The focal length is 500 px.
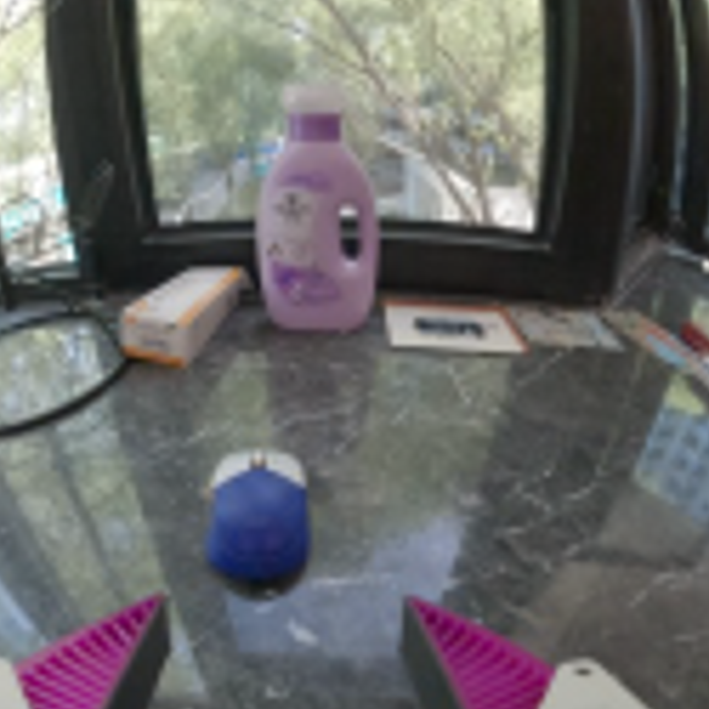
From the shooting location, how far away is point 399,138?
23.90 inches

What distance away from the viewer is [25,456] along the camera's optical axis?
0.350 m

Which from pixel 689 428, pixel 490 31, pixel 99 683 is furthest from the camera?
pixel 490 31

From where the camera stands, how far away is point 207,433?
0.393 m

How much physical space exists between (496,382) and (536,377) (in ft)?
0.171

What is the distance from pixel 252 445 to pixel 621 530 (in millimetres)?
297

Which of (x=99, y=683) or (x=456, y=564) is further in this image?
(x=456, y=564)

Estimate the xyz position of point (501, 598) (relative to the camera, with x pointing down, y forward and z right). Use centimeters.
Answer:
(14.4, 26.8, 9.5)

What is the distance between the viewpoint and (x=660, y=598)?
25.9 cm

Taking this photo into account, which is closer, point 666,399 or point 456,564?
point 456,564

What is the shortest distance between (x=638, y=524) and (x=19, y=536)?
0.462m

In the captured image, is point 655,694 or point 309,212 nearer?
point 655,694

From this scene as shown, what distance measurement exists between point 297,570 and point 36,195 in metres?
0.645

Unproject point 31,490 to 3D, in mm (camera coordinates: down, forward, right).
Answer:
(101, 318, -252)

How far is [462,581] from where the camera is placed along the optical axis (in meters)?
0.279

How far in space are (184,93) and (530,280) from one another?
52.0 centimetres

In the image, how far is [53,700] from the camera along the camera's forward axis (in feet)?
0.234

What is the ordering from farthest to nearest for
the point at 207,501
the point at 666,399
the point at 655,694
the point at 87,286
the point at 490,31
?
1. the point at 87,286
2. the point at 490,31
3. the point at 666,399
4. the point at 207,501
5. the point at 655,694

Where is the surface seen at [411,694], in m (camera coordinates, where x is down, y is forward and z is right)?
(0.172, 0.211, 0.036)

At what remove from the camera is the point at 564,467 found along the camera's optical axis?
1.232 feet

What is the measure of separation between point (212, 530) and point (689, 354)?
65.9cm

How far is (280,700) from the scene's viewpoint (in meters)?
0.204

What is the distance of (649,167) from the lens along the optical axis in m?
1.067
